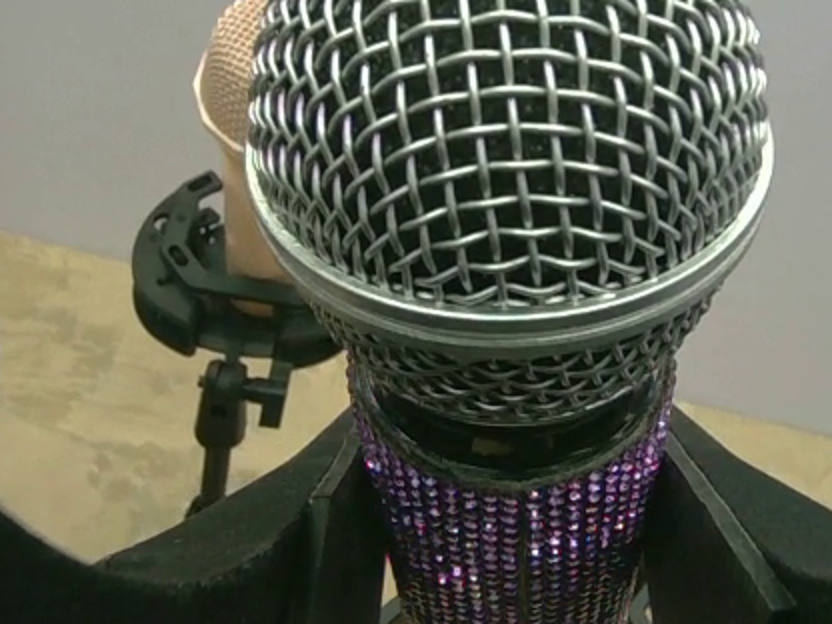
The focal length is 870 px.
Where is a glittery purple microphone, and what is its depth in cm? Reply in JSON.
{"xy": [511, 137], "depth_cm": 6.6}
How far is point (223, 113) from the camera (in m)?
0.250
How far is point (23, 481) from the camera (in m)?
0.544
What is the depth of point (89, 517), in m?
0.535
